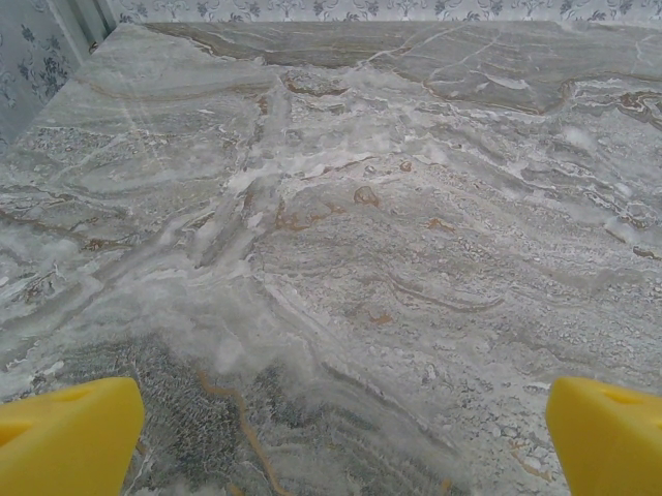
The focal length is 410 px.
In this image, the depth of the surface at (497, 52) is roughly 31.9 cm.
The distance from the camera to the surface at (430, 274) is 19.0 cm.
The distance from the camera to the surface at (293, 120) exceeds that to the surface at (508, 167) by 3.6 cm.
